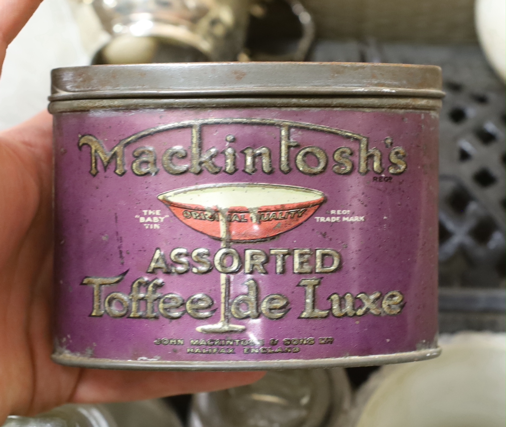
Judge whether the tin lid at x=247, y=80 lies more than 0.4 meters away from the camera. No.
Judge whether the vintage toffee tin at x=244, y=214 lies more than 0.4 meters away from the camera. No.
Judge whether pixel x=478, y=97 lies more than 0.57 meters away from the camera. No.
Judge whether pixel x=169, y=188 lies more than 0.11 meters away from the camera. Yes.
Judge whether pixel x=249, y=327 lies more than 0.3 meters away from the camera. No.
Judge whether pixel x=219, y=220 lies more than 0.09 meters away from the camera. Yes.
